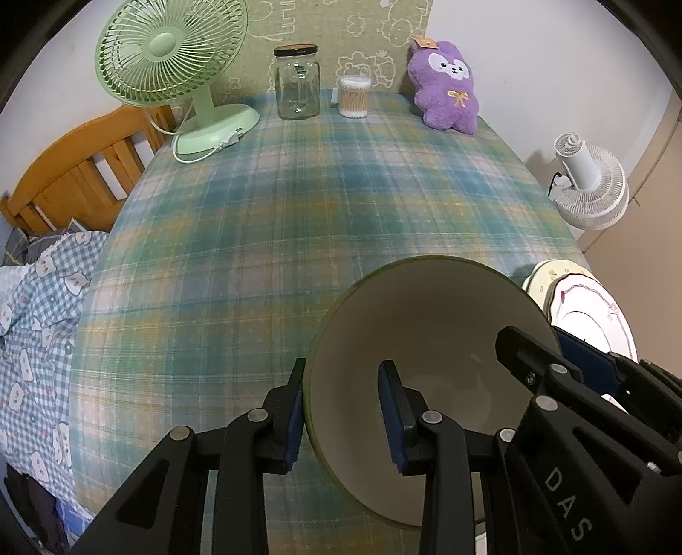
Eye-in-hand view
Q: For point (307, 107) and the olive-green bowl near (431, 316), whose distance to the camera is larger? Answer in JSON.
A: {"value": "point (307, 107)"}
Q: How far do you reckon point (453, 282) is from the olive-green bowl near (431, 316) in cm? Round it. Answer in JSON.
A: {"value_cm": 2}
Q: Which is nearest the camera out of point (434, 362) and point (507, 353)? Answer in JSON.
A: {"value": "point (507, 353)"}
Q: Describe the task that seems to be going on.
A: A gripper seems to be picking up or putting down a bowl over a table with a plaid cloth.
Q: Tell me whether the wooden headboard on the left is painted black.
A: No, it isn't.
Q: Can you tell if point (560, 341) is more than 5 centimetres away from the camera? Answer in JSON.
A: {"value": true}
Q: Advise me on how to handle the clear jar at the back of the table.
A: Grip it gently but securely around its sides and keep it upright, since it looks like glass and could break.
